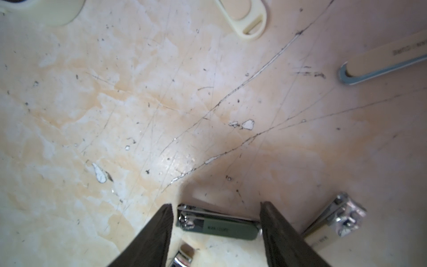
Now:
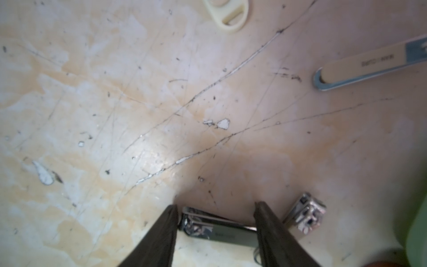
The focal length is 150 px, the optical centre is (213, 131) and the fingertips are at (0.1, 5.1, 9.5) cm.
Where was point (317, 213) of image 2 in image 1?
[354, 215]
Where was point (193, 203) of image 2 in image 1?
[221, 202]
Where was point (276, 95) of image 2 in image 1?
[299, 93]
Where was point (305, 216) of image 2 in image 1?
[341, 217]
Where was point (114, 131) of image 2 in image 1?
[153, 136]
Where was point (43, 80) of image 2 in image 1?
[101, 97]
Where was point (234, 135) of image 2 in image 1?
[258, 135]
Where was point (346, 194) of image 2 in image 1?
[391, 196]
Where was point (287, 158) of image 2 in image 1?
[316, 156]
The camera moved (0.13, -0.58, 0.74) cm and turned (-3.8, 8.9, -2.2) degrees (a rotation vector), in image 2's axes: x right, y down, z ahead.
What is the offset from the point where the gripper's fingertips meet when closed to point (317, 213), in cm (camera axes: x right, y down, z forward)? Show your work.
Same point in image 1: (354, 215)
Lens distortion: small
Corrected for the turn = (354, 215) rotated by (3.8, -8.9, 2.2) degrees = (309, 198)
Shift in y = 198 − 213 = -15 px
Pixels from centre = 198 − 131 = 67 px
Depth = (focal length × move down − pixels from centre × move ahead) / shift = (150 × (-0.58) − 67 × 0.74) / (-15) = (-87 − 49.58) / (-15) = -136.58 / (-15) = 9.1 cm
Right of the camera ≈ 6.3 cm
Down from the camera ≈ 4.7 cm
Offset = (right, down, depth) − fingertips = (6.3, 4.7, 9.1) − (0.1, 5.1, 9.5) = (6.2, -0.4, -0.4) cm
Between the fingers? no
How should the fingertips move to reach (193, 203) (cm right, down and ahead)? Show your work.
Same point in image 1: (221, 202)
Lens distortion: small
Corrected for the turn = (221, 202) rotated by (3.8, -8.9, 2.2) degrees = (195, 190)
Shift in y = 190 − 203 = -13 px
Pixels from centre = 190 − 131 = 59 px
Depth = (focal length × move down − pixels from centre × move ahead) / shift = (150 × (-0.58) − 59 × 0.74) / (-13) = (-87 − 43.66) / (-13) = -130.66 / (-13) = 10.1 cm
Right of the camera ≈ -1.4 cm
Down from the camera ≈ 4.5 cm
Offset = (right, down, depth) − fingertips = (-1.4, 4.5, 10.1) − (0.1, 5.1, 9.5) = (-1.5, -0.6, 0.6) cm
Between the fingers? maybe
